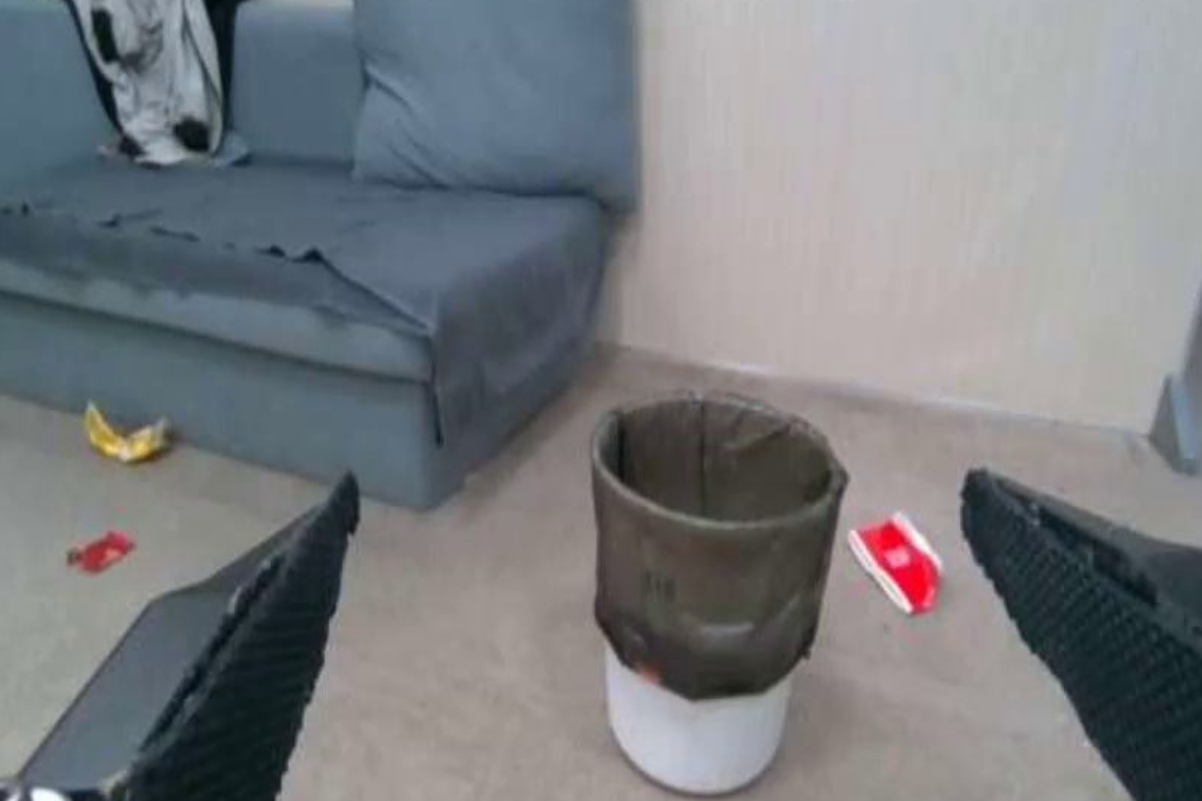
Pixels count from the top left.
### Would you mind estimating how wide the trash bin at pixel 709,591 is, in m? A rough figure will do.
0.23

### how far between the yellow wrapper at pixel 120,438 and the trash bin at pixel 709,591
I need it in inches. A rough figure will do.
47

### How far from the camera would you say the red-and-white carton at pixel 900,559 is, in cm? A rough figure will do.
113

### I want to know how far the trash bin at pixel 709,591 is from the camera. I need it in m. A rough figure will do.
0.71

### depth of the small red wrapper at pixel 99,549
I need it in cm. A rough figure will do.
109

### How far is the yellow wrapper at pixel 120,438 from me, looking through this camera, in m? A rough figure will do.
1.35

